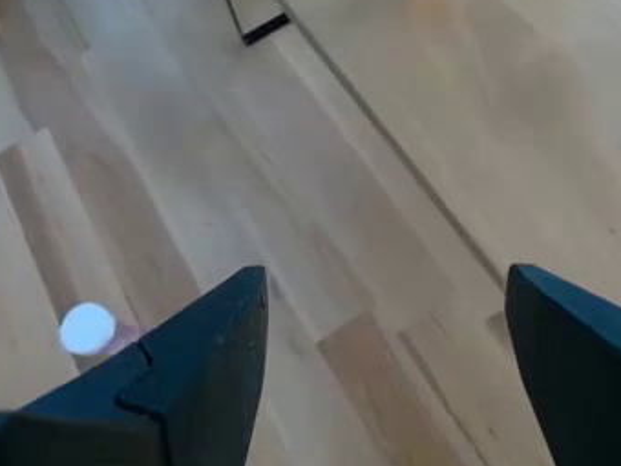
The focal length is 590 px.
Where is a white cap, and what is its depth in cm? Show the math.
Position in the image: (86, 324)
Opposite edges: (69, 349), (103, 309)
Span in pixels = √((103 − 69)² + (349 − 309)²) = 52 px
Physical span ≈ 2.6 cm
Depth = focal length × physical span / span in pixels = 590 × 2.6 / 52 = 29.5 cm
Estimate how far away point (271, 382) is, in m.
0.350
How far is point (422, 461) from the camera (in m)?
0.325
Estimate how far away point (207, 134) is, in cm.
42.6
